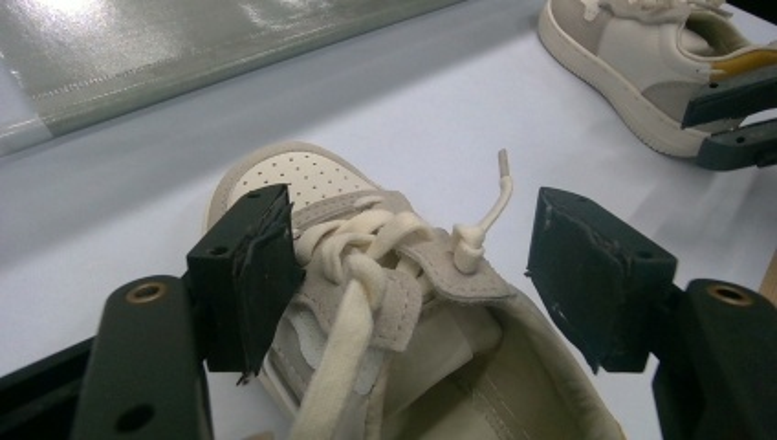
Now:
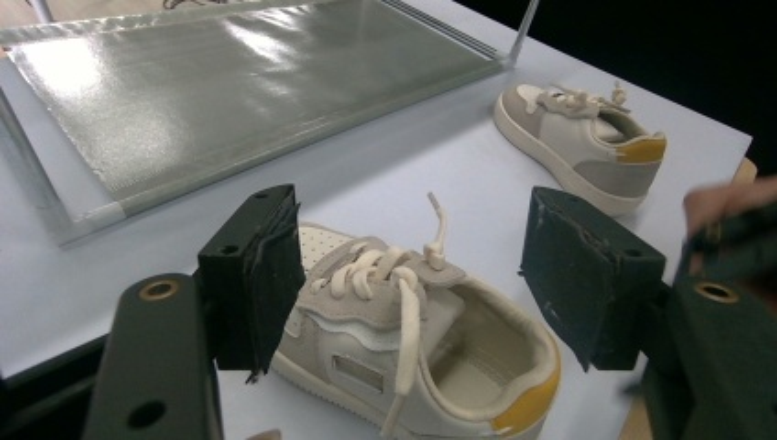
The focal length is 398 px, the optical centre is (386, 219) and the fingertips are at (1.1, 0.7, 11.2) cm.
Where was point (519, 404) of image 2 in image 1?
out of view
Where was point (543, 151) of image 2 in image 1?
[601, 71]
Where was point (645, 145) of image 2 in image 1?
[758, 58]
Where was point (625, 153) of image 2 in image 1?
[723, 69]
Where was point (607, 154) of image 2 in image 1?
[696, 72]
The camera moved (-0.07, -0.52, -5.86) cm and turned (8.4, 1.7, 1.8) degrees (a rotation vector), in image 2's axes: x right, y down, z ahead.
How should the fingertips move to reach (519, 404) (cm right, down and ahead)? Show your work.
Same point in image 1: out of view, so can't triangulate
Estimated depth ≈ 12.9 cm
Right of the camera = (x - centre x) · depth / focal length = (519 - 386) · 12.9 / 398 = 4.3 cm
Down from the camera = (y - centre y) · depth / focal length = (404 - 219) · 12.9 / 398 = 6.0 cm
Offset = (right, down, depth) - fingertips = (4.3, 6.0, 12.9) - (1.1, 0.7, 11.2) = (3.2, 5.3, 1.7) cm
Would closing now pinch that exact spot? no
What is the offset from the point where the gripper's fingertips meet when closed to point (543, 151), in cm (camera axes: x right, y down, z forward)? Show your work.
Same point in image 1: (601, 71)
Lens distortion: small
Corrected for the turn = (601, 71) rotated by (-8.4, -1.7, -1.8) degrees = (574, 130)
Disparity in x = 574 - 543 = 31 px
Pixels from centre = 574 - 386 = 188 px
Depth = (focal length · move right - pixels from centre · move ahead) / disparity = (398 · (-0.07) - 188 · (-5.86)) / 31 = (-27.86 - (-1101.68)) / 31 = 1073.82 / 31 = 34.6 cm
Right of the camera = (x - centre x) · depth / focal length = (543 - 386) · 34.6 / 398 = 13.6 cm
Down from the camera = (y - centre y) · depth / focal length = (151 - 219) · 34.6 / 398 = -5.9 cm
Offset = (right, down, depth) - fingertips = (13.6, -5.9, 34.6) - (1.1, 0.7, 11.2) = (12.5, -6.6, 23.4) cm
Would closing now pinch that exact spot? no
